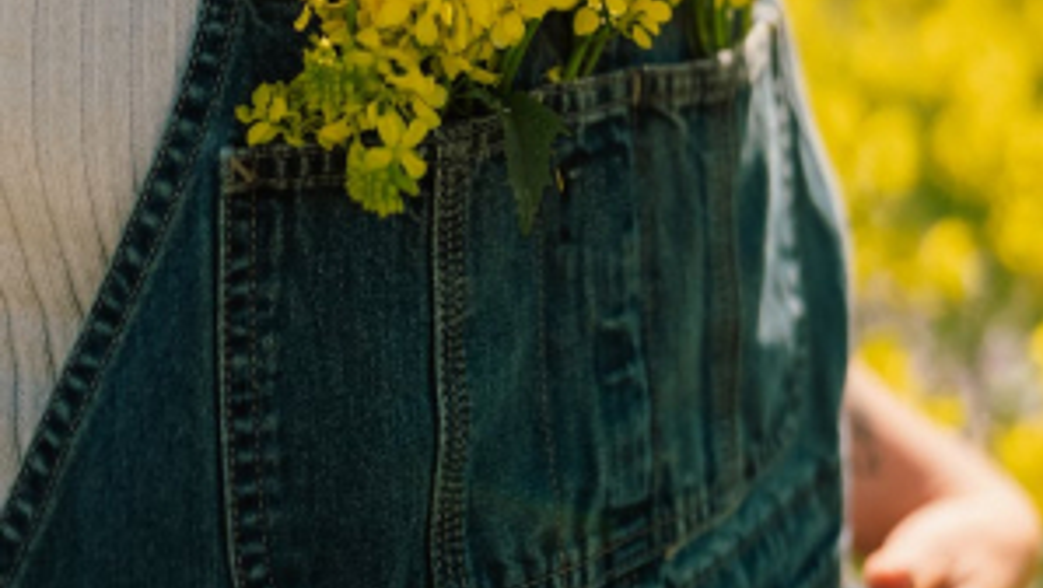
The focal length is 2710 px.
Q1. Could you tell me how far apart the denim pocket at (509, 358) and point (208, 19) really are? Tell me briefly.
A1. I'd say 139mm.

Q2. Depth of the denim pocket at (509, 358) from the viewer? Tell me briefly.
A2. 822mm, roughly.

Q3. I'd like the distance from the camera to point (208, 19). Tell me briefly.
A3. Maybe 789mm.

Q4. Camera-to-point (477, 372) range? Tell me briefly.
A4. Around 814mm.

